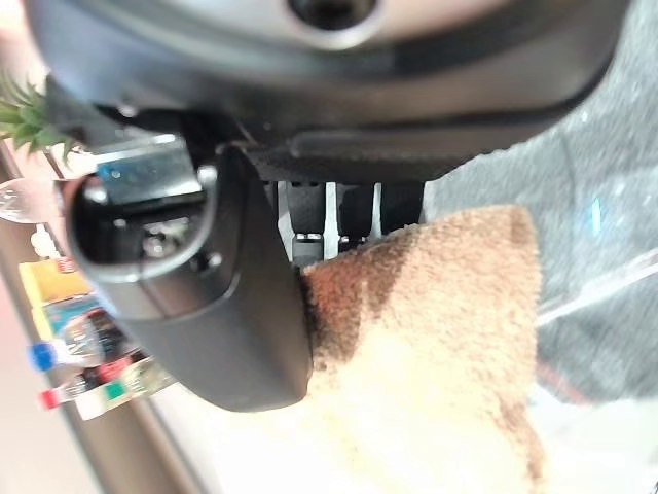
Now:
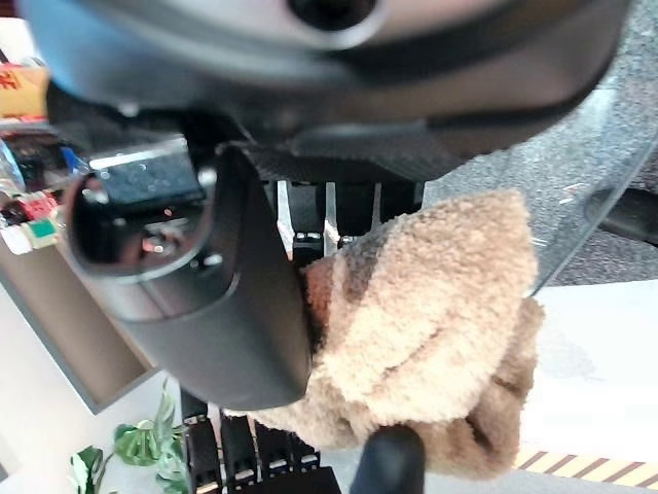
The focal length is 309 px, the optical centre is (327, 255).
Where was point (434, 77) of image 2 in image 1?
on the gripper
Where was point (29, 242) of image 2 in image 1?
[102, 406]
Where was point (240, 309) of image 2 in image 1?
on the gripper
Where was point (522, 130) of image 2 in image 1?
on the gripper
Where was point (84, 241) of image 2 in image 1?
on the gripper
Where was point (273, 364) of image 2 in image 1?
on the gripper
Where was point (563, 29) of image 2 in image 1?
on the gripper
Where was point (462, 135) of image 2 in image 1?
on the gripper
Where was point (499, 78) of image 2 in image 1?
on the gripper
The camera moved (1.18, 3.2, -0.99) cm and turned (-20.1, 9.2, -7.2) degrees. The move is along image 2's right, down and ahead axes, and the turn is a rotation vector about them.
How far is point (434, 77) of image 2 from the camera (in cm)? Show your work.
Match in image 1: it moves with the camera, so can't triangulate
Depth by eye ≈ 4.6 cm
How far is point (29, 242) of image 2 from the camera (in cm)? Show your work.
Match in image 1: (102, 406)
Lens distortion: small
With the camera's turn undone = (102, 406) rotated by (20.1, -9.2, 7.2) degrees = (30, 266)
Disparity in y = 266 − 242 = 24 px
Pixels from centre = 266 − 255 = 11 px
Depth = (focal length × move down − pixels from centre × move ahead) / disparity = (309 × 3.2 − 11 × (-0.99)) / 24 = (988.8 − (-10.89)) / 24 = 999.69 / 24 = 41.7 cm
